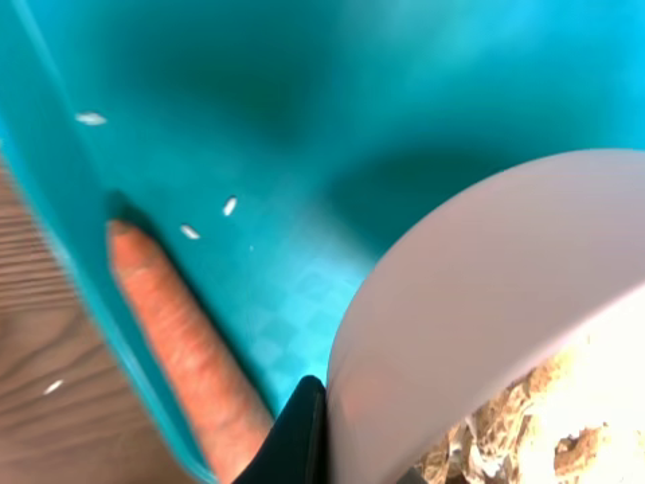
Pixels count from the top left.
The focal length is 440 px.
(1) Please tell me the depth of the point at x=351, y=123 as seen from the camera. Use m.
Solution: 0.127 m
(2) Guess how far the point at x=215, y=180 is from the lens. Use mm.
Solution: 135 mm
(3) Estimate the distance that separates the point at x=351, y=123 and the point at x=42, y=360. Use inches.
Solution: 6.0 in
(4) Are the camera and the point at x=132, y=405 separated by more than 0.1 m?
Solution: yes
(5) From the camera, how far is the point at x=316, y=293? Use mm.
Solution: 157 mm
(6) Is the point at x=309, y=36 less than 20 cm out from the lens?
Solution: yes
